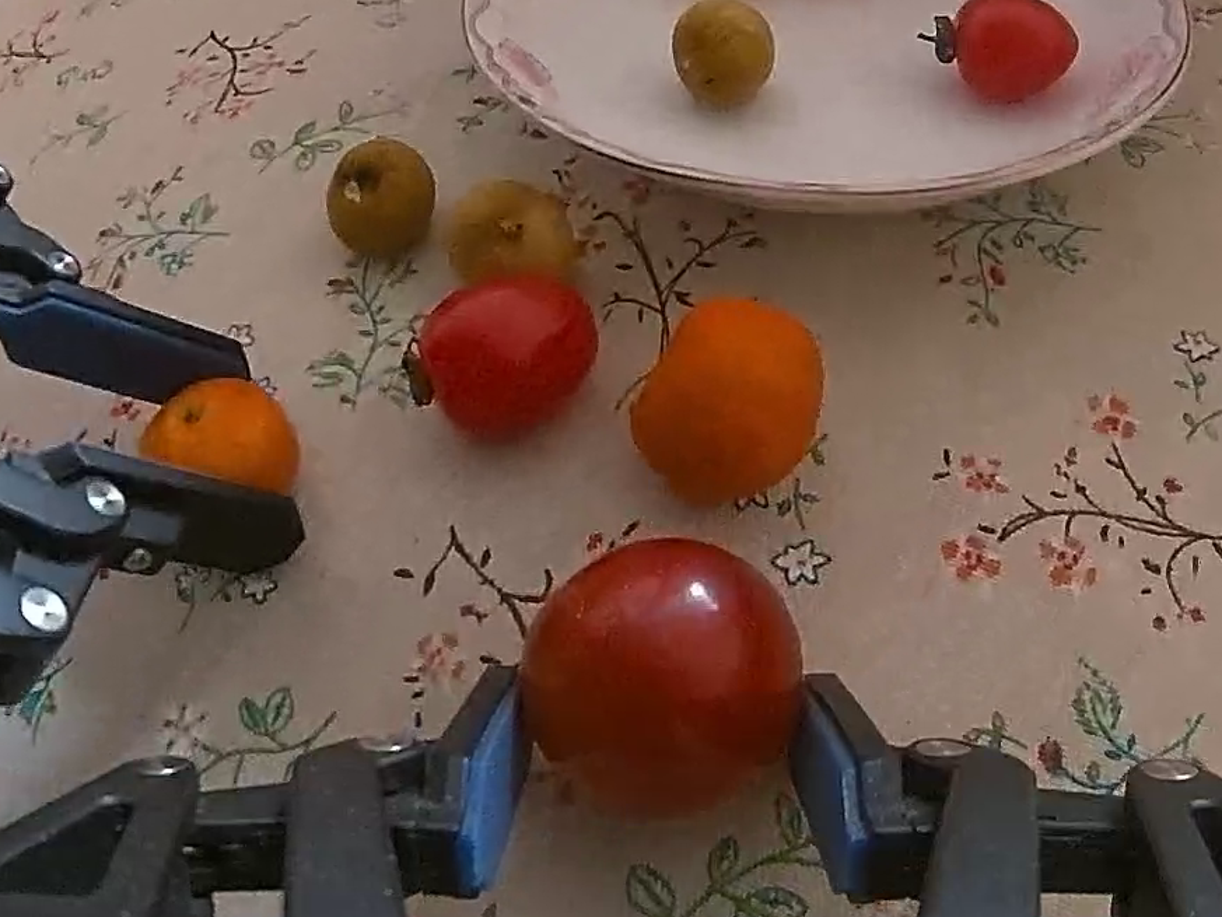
Q1. Give your best guess for how wide the large dark red tomato at pixel column 659, row 672 is. [millimetres] Just the number.
A1. 36

Q2. Give your best guess for how wide the orange fruit at pixel column 729, row 401 is. [millimetres] Just the number.
A2. 30

Q3. Report the depth value at the brown fruit at pixel column 380, row 186. [millimetres] Just the number.
A3. 224

